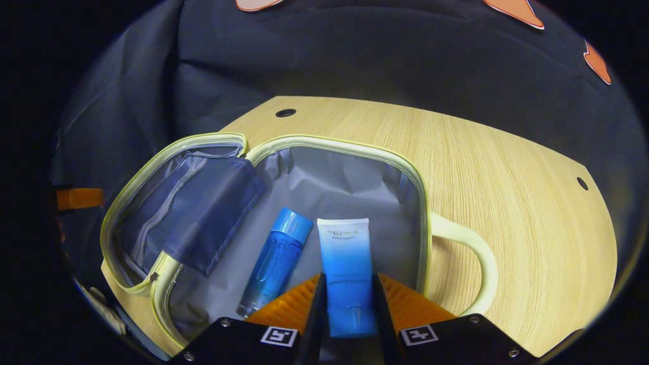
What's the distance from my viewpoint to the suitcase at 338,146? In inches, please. 9.4
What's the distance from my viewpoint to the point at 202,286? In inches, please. 6.6
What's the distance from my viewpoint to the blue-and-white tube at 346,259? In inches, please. 5.1
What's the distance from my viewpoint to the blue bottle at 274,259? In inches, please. 7.1
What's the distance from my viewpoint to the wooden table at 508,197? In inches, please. 9.0
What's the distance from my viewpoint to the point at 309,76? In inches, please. 18.9
